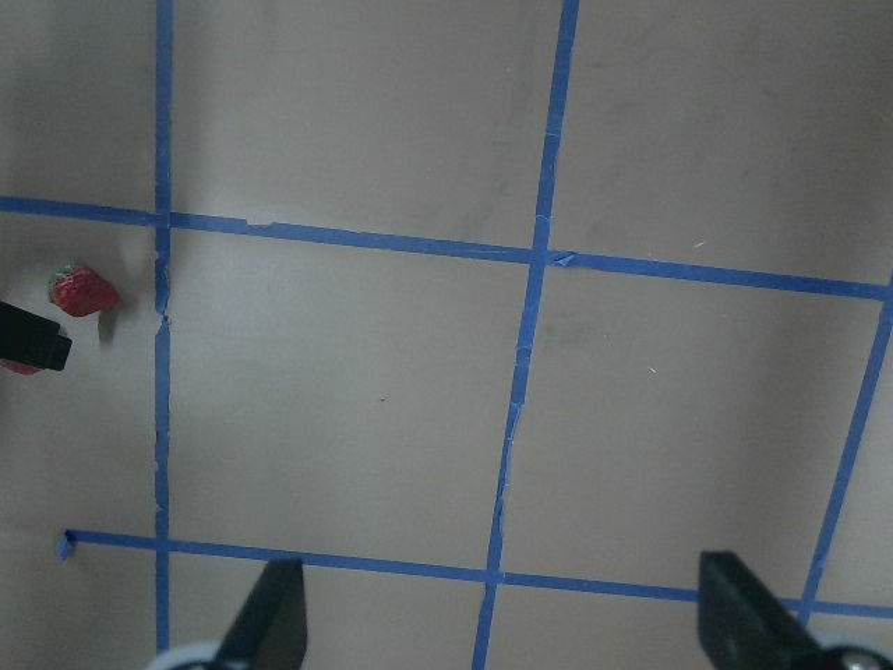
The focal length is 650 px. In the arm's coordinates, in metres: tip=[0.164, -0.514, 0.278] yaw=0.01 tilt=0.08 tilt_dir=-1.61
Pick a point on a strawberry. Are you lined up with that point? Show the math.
Strawberry: pixel (78, 289)
Where the gripper would land: (472, 349)
Error right in the picture ≈ -0.243 m
Error up in the picture ≈ 0.049 m
Picture right, in the arm's axes = (cos(yaw), sin(yaw)) = (cos(0.01), sin(0.01)) = (1.000, 0.010)
Picture up, in the arm's axes = (-sin(yaw), cos(yaw)) = (-0.010, 1.000)
Move = error right × picture right + error up × picture up = -0.243 × (1.000, 0.010) + 0.049 × (-0.010, 1.000) = (-0.243, 0.047) m
Goal = tip + move = (0.164, -0.514) + (-0.243, 0.047) = (-0.079, -0.467) m
Length of the move = √((-0.243)² + 0.047²) = 0.248 m
Lined up (within 0.02 m)? 0.248 ≥ 0.02, so no
